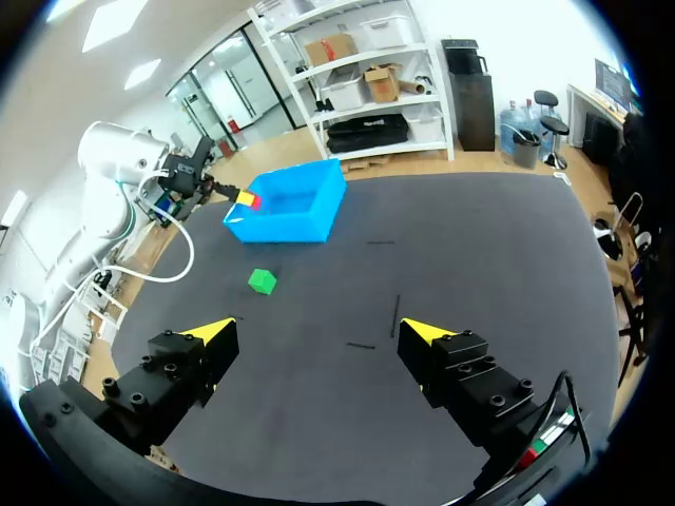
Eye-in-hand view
camera-to-pixel x=357, y=164 distance (cm)	186
pixel x=446, y=84 range from camera (cm)	133
pixel x=446, y=84 / pixel x=350, y=241 distance (cm)	195
